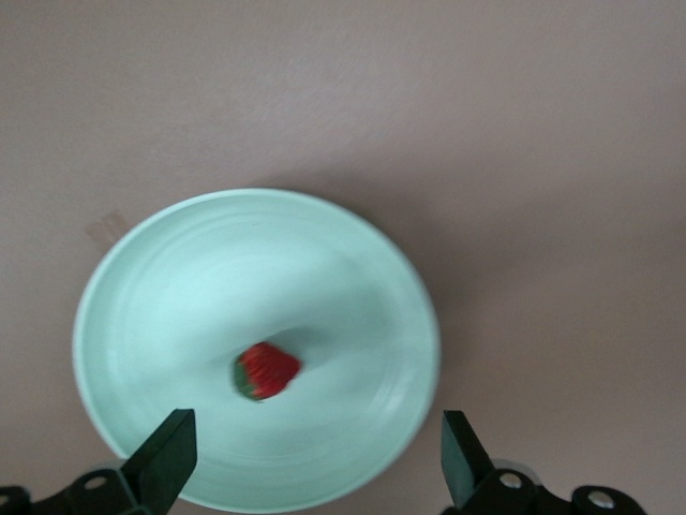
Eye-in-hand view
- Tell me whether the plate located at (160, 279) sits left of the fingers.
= Yep
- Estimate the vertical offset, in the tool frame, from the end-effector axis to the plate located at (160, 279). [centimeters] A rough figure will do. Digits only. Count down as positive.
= -5
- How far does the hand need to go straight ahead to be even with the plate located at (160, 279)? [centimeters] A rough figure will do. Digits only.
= 7
